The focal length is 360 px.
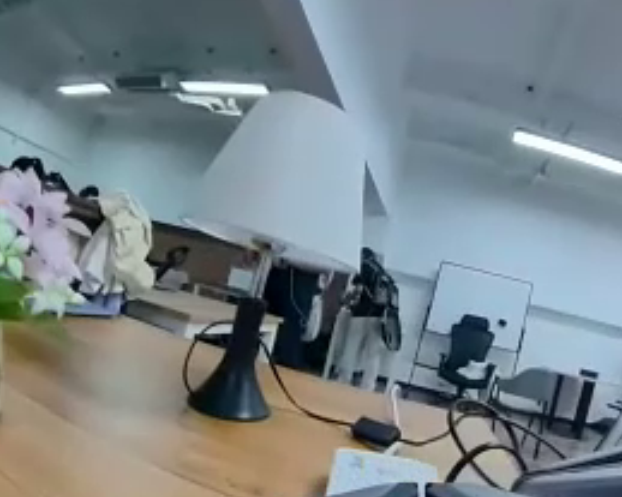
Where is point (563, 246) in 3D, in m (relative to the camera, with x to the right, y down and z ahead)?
(3.041, -0.117, 3.732)

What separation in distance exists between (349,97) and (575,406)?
3859 millimetres

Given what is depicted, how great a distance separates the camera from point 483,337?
3.63 meters

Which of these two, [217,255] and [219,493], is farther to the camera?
[217,255]

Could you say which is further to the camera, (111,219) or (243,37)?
(243,37)

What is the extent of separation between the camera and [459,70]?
327.7 cm

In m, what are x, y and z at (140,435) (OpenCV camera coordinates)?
(-0.155, 0.152, 0.292)

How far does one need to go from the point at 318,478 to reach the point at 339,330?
357.6cm

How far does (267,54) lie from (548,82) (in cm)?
290.1

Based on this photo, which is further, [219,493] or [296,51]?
[296,51]

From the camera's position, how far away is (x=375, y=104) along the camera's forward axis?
2958mm

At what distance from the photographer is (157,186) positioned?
510.7 centimetres

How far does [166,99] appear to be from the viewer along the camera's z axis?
4.95 metres

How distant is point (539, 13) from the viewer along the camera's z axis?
2.27 metres

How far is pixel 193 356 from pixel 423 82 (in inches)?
151.09

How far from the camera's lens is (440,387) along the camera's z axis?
150.77 inches

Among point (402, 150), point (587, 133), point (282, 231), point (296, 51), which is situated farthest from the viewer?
point (402, 150)

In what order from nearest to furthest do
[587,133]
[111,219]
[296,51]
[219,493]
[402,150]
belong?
[219,493], [111,219], [296,51], [587,133], [402,150]

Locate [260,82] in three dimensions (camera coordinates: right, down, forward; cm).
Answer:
(-58.1, -173.2, 386.9)

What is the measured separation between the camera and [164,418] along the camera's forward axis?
341mm

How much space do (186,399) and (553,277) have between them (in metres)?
4.47

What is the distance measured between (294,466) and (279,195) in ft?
0.81

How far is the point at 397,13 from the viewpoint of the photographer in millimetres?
2757
